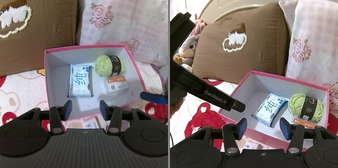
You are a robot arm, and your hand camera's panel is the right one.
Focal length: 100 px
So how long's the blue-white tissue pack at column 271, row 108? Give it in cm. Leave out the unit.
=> 11.4
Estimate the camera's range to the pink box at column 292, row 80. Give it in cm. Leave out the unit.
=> 33.2
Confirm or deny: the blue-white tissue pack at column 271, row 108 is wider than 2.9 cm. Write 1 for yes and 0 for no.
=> 1
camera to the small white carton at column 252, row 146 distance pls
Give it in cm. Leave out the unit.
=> 28.9
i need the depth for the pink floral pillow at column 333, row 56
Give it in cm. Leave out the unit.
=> 22.7
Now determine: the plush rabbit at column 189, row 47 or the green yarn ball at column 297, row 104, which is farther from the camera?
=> plush rabbit
